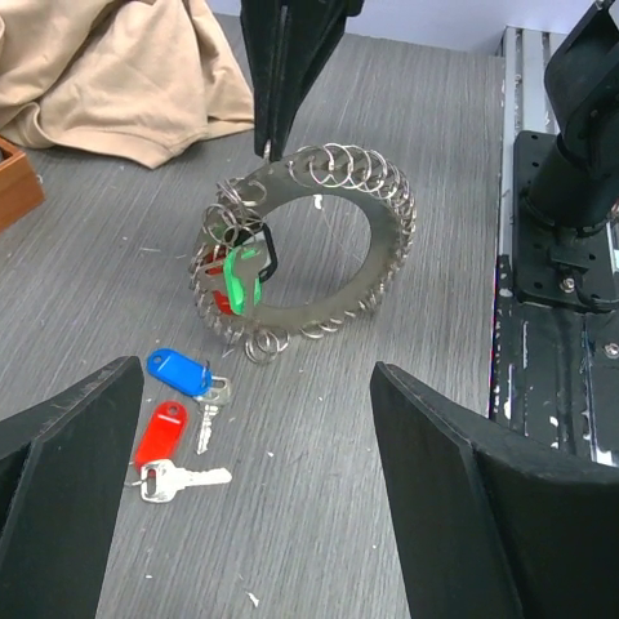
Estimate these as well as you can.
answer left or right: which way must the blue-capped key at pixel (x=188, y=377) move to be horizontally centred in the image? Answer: right
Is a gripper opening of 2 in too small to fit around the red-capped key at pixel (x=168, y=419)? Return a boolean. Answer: false
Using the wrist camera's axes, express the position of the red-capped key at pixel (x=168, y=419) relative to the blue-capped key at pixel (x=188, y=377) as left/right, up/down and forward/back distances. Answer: left: 0.4 in, then down: 1.0 in, then back: 0.6 in
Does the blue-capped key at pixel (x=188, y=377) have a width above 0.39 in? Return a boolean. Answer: true
